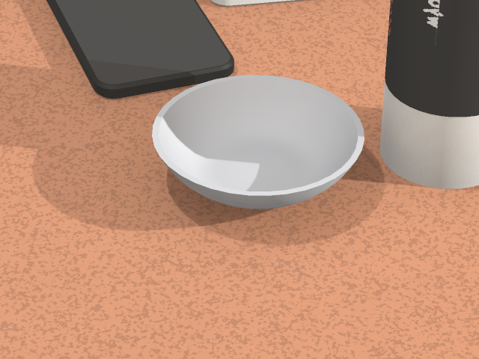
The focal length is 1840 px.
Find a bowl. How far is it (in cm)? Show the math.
Location: (257, 140)
Endpoints: (153, 142), (363, 142)
Size in pixels = 363 - 153 = 210 px
Real size ≈ 9.5 cm
Depth = focal length · real size / size in pixels = 1840 · 9.5 / 210 = 83.2 cm
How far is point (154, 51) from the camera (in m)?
0.922
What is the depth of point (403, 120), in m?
0.835
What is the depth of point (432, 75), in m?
0.812
